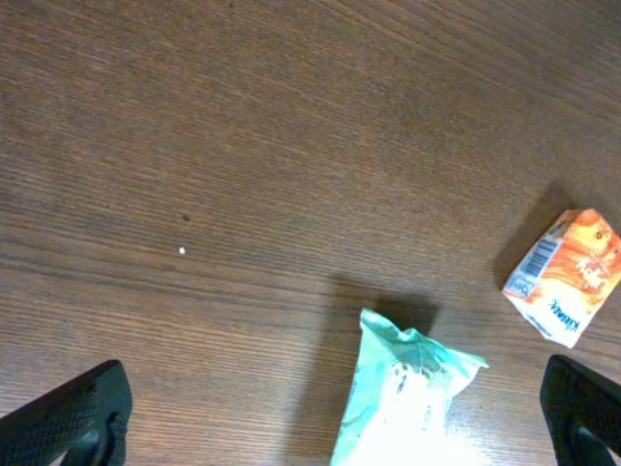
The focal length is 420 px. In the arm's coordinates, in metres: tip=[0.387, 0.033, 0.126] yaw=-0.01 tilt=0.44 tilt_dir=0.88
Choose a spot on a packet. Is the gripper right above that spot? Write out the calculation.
Packet: at (563, 280)
Going straight down, the gripper lands at: (264, 266)
Gap right in the picture ≈ 0.178 m
Gap up in the picture ≈ -0.012 m
Picture right, in the arm's axes = (cos(yaw), sin(yaw)) = (cos(-0.01), sin(-0.01)) = (1.000, -0.010)
Picture up, in the arm's axes = (-sin(yaw), cos(yaw)) = (0.010, 1.000)
Move = gap right × picture right + gap up × picture up = 0.178 × (1.000, -0.010) + (-0.012) × (0.010, 1.000) = (0.178, -0.014) m
New position = tip + move = (0.387, 0.033) + (0.178, -0.014) = (0.565, 0.019) m
Distance to move = √(0.178² + (-0.014)²) = 0.179 m
Lined up (within 0.02 m)? 0.179 ≥ 0.02, so no
